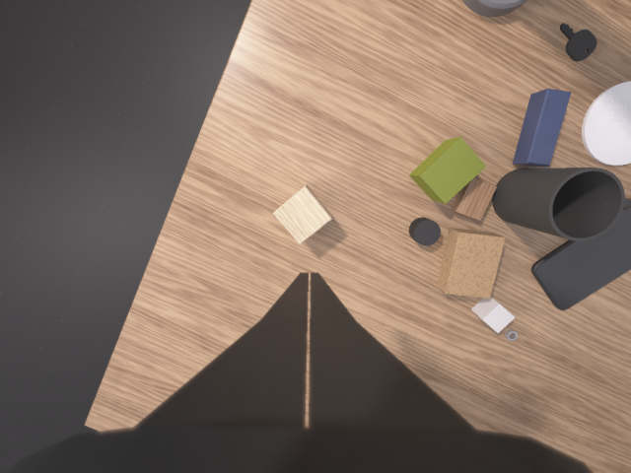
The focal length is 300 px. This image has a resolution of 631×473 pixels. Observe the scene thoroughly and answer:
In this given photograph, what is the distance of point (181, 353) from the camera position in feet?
1.359

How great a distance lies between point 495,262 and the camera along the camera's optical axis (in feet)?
1.151

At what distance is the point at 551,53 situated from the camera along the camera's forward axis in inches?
12.94

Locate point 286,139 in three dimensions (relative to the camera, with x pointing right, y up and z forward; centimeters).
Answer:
(-3.4, 11.3, 35.1)

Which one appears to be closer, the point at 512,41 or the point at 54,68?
the point at 512,41

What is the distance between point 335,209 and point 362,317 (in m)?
0.149

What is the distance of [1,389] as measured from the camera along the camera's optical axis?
119.9 centimetres

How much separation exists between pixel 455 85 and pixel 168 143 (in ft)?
3.022

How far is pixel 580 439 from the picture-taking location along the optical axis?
43.7 centimetres

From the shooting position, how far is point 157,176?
3.313 ft

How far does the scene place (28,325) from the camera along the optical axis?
1.136 metres

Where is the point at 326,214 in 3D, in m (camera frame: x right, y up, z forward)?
(0.012, 0.024, 0.324)

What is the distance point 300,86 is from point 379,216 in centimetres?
17.6

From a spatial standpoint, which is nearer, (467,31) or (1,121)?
(467,31)

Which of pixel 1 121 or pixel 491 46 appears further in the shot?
pixel 1 121

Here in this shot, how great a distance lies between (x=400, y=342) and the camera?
407 millimetres

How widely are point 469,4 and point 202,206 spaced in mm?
369

